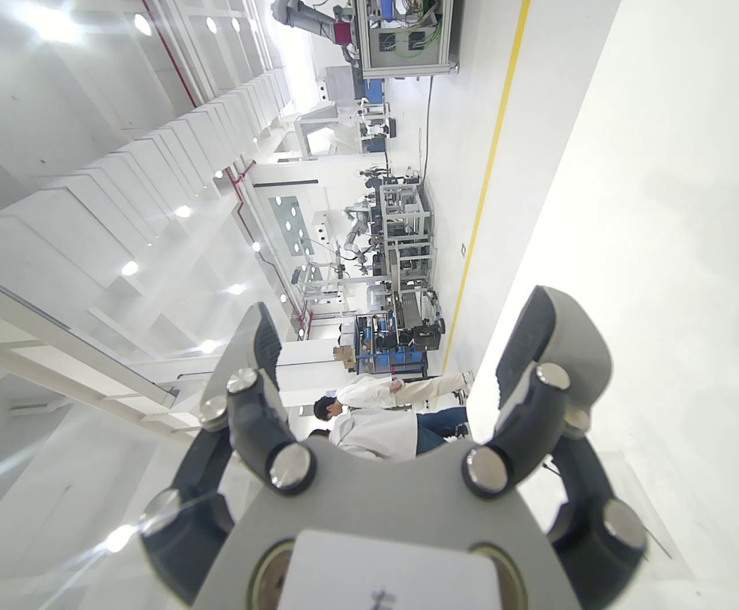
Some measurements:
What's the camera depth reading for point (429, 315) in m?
5.00
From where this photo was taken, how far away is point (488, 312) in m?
2.38
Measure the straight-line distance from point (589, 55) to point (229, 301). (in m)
8.94
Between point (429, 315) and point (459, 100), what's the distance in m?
3.44
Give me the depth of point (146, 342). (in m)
5.78
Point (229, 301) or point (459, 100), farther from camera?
point (229, 301)
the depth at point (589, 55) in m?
1.09
